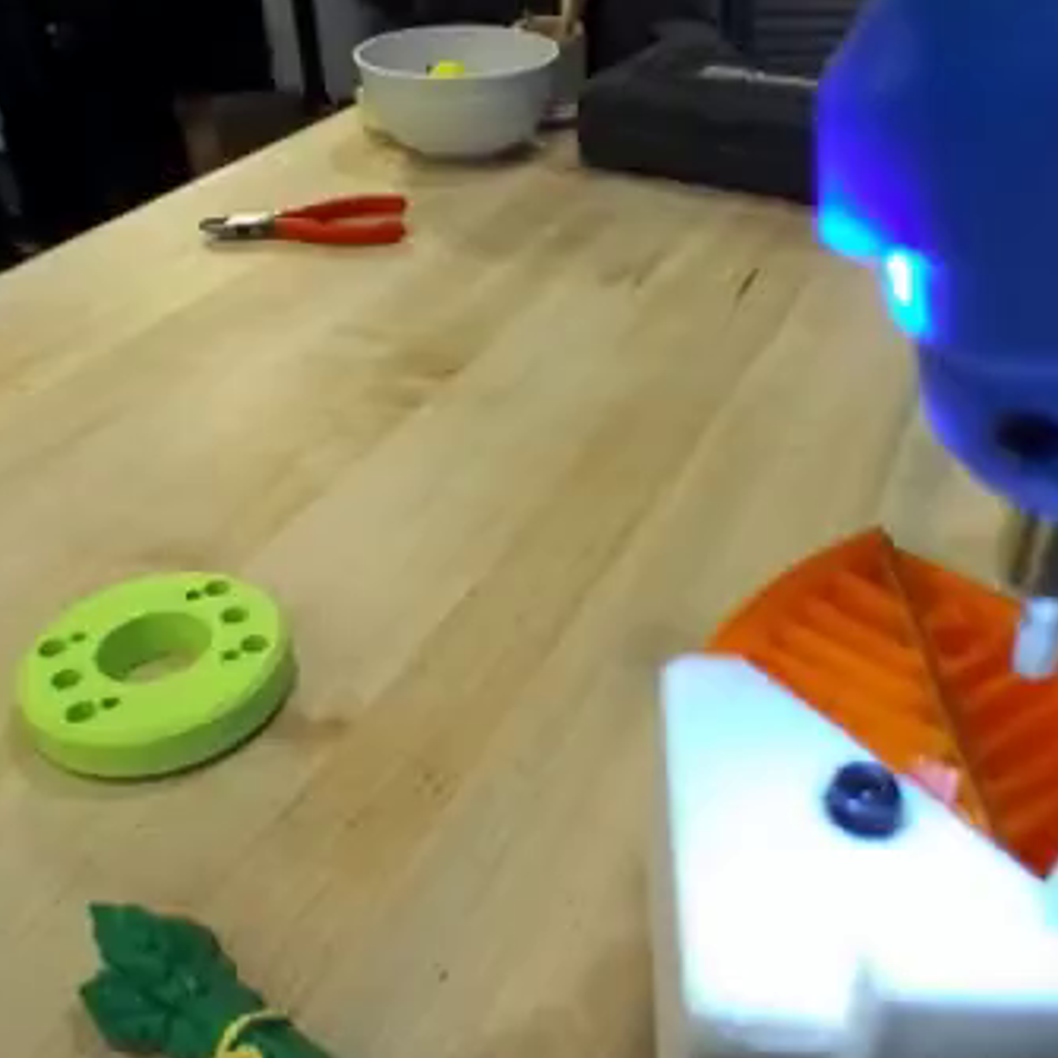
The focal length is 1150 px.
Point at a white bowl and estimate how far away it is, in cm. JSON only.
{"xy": [465, 115], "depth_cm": 82.1}
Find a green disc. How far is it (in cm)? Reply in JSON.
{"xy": [156, 671], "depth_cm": 40.9}
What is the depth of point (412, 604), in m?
0.446
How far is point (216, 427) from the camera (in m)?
0.554
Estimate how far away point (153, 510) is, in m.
0.497
